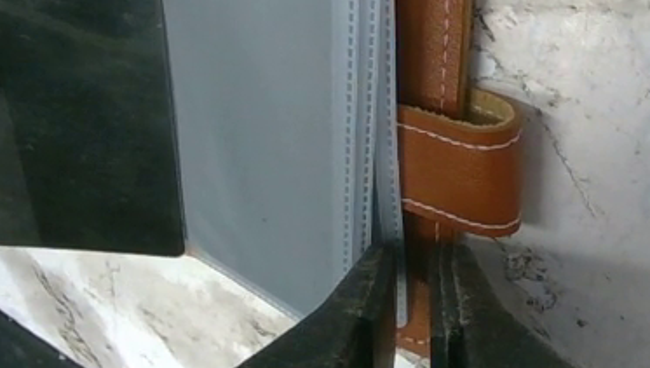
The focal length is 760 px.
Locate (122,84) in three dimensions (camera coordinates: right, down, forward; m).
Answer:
(-0.041, -0.021, 0.167)

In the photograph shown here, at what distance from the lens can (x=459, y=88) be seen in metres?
0.126

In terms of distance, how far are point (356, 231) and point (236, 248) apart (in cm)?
3.9

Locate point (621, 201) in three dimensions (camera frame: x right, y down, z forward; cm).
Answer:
(5.1, 0.3, 12.4)

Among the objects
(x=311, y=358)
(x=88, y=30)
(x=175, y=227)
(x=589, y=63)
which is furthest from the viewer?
(x=175, y=227)

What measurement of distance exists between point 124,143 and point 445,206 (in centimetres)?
7.8

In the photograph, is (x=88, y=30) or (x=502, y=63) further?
(x=88, y=30)

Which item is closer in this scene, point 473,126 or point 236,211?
point 473,126

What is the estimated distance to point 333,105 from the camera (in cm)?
13.3

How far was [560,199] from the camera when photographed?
0.131m

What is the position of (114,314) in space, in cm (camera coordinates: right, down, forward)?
(-6.1, 3.9, 23.8)

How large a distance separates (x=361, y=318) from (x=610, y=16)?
6.0 cm

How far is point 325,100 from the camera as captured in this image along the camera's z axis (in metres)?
0.134

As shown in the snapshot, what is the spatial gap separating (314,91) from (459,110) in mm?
26

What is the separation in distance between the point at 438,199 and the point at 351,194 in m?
0.017

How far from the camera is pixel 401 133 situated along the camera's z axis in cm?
13.2

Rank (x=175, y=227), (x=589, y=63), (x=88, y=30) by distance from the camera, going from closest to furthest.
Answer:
(x=589, y=63)
(x=88, y=30)
(x=175, y=227)

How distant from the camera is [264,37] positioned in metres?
0.139

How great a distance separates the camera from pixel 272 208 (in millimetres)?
156

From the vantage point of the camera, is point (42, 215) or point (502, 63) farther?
point (42, 215)

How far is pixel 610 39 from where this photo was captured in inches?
4.47

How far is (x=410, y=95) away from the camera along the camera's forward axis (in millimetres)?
131
